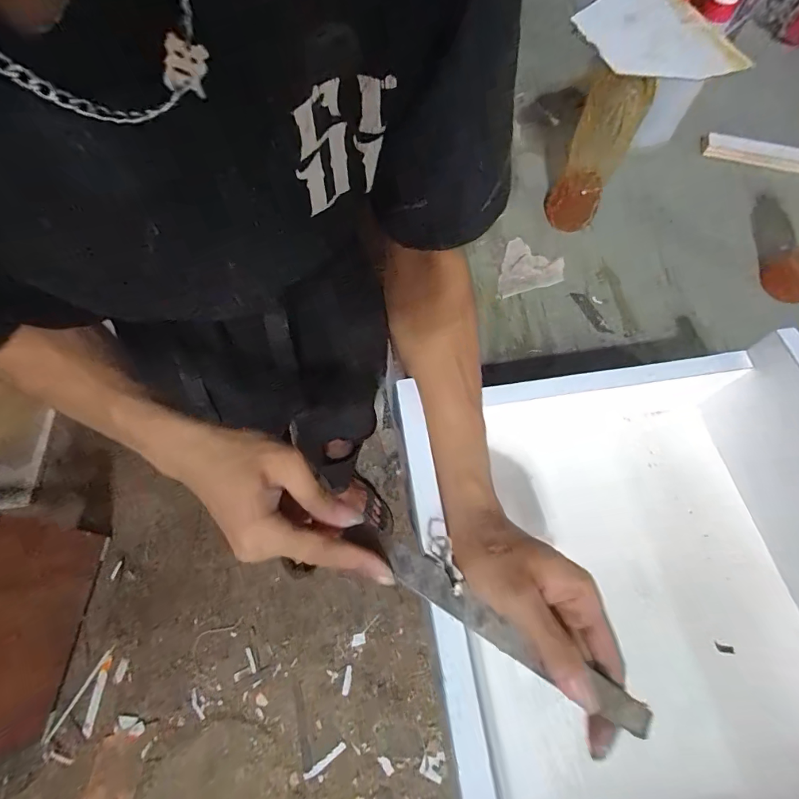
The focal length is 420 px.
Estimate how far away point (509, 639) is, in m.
0.247
